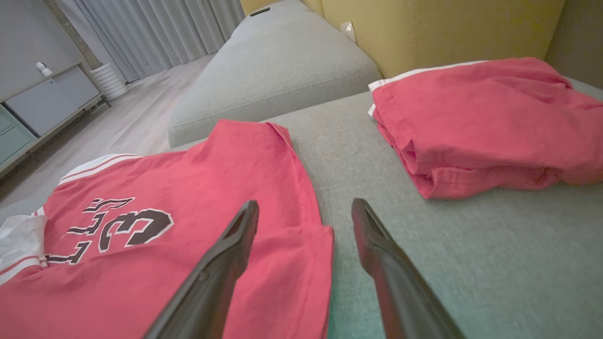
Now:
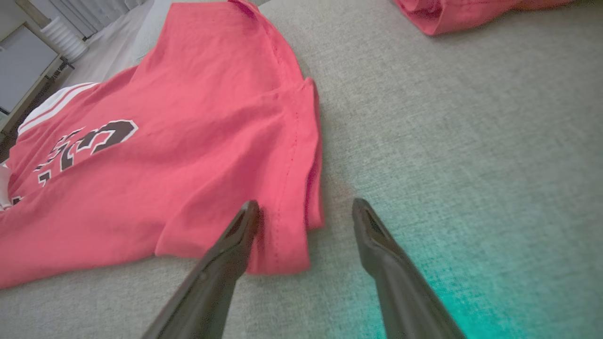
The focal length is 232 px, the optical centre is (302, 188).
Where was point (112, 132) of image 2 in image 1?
[150, 221]
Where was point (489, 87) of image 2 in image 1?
[468, 259]
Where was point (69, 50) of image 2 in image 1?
[111, 91]
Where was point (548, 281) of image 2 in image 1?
out of view
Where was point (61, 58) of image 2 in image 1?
[101, 96]
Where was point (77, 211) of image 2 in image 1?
[103, 299]
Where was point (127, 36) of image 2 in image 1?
[165, 88]
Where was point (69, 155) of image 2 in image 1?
[108, 233]
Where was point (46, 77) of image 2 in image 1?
[83, 110]
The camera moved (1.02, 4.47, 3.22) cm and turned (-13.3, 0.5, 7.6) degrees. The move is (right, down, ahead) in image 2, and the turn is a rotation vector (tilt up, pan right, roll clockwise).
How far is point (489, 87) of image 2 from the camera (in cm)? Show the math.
In image 1: (468, 259)
Lens distortion: small
With the camera's turn undone = (468, 259) rotated by (13.3, -0.5, -7.6) degrees = (464, 182)
Parallax in y = 182 − 87 = 95 px
Pixels from centre = 182 − 188 = -6 px
Depth = (focal length × move down − pixels from centre × move ahead) ÷ parallax = (232 × 4.47 − (-6) × 3.22) ÷ 95 = (1037.04 − (-19.32)) ÷ 95 = 1056.36 ÷ 95 = 11.1 cm
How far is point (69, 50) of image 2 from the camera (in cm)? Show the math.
In image 1: (111, 91)
Lens distortion: too large to triangulate
Depth by eye ≈ 235.4 cm
